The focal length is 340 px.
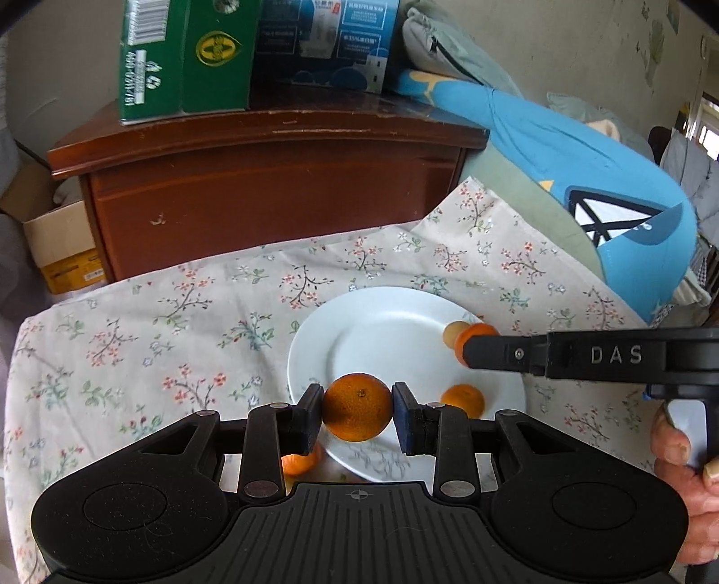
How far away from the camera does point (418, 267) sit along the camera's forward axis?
1.330 ft

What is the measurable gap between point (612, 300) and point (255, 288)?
1.251 ft

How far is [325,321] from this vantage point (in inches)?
11.83

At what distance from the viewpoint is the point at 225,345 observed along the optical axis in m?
0.28

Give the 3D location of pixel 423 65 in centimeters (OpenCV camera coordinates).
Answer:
(10.7, -41.7, 45.3)

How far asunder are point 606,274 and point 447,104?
1.107ft

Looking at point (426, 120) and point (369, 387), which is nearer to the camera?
point (369, 387)

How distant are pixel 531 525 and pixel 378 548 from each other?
2.7 cm

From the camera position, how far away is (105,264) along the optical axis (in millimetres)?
278

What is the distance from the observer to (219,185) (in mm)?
288

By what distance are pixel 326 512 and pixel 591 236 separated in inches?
14.72

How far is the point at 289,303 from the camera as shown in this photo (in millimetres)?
326

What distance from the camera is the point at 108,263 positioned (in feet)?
0.91

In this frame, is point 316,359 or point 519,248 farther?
point 519,248

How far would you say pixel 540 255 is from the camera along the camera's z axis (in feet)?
1.16

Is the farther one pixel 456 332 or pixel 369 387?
pixel 456 332

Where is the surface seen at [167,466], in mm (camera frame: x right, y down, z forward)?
(-44, 35, 61)
